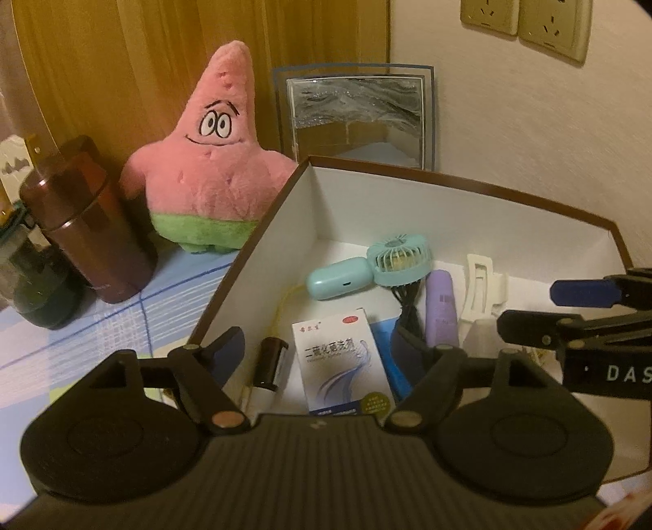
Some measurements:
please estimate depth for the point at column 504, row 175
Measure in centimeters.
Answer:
33.5 centimeters.
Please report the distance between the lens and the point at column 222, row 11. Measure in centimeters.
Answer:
25.9 centimeters.
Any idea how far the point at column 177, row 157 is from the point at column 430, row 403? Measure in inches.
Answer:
12.3 inches.
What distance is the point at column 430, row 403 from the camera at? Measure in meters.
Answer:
0.064 meters.
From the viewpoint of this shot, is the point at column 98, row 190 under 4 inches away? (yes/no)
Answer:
No.
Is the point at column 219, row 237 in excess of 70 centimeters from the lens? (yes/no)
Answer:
No.
